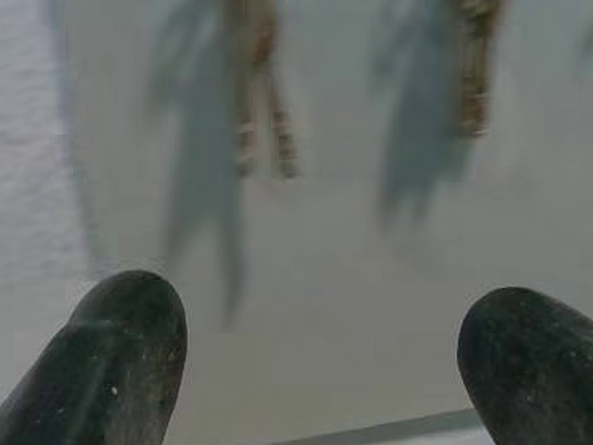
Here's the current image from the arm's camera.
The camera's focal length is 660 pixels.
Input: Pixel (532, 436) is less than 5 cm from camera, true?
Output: no
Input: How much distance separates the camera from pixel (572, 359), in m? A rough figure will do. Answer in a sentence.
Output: In this image, the depth of pixel (572, 359) is roughly 0.08 m.
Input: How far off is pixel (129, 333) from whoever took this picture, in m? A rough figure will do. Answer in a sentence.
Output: Pixel (129, 333) lies at roughly 0.08 m from the camera.
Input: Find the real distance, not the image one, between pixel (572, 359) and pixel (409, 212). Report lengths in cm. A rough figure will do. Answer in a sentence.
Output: From pixel (572, 359) to pixel (409, 212) it is 12 cm.
